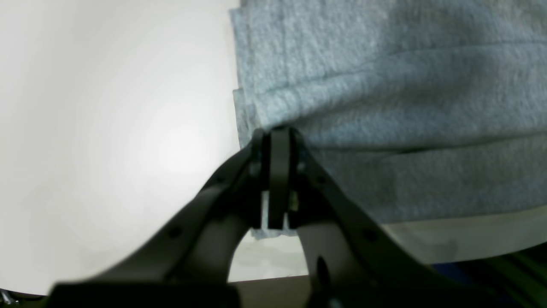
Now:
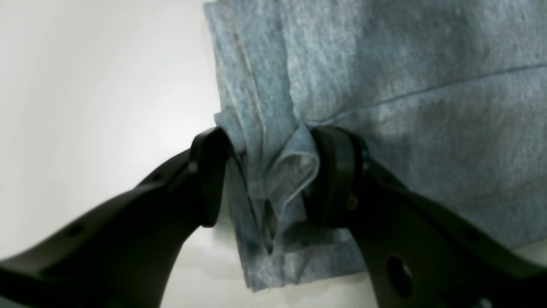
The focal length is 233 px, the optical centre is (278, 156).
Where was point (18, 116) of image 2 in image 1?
[80, 105]
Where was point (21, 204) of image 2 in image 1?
[73, 172]
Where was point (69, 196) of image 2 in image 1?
[111, 166]
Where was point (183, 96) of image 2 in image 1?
[201, 94]
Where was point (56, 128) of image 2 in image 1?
[107, 115]
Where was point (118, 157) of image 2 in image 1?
[150, 137]
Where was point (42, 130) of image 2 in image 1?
[96, 116]
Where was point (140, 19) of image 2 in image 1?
[175, 41]
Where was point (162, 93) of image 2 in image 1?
[186, 92]
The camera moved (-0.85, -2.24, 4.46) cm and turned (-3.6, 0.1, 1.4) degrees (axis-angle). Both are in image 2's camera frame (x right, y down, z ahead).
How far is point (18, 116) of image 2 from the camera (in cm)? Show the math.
Match in image 1: (80, 105)
Lens distortion: too large to triangulate
Depth ≈ 11.7 cm
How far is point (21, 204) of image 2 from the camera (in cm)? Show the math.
Match in image 1: (73, 172)
Lens distortion: too large to triangulate
Depth ≈ 13.0 cm
